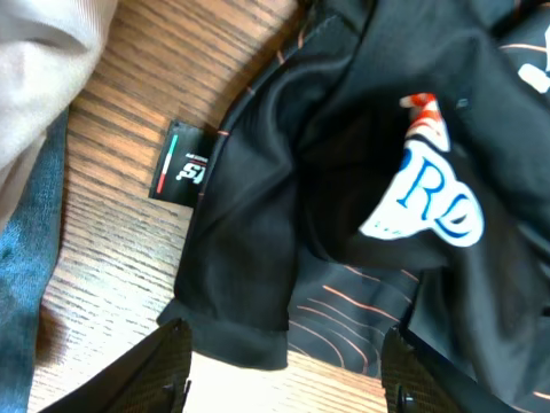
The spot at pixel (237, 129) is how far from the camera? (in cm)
around 12.8 cm

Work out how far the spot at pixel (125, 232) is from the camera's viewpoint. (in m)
around 0.149 m

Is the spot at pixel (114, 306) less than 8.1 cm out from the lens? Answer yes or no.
no

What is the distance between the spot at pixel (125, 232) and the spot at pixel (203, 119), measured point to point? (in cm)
around 5.4 cm

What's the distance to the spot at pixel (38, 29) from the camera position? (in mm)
around 82 mm

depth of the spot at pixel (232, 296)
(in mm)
around 128 mm

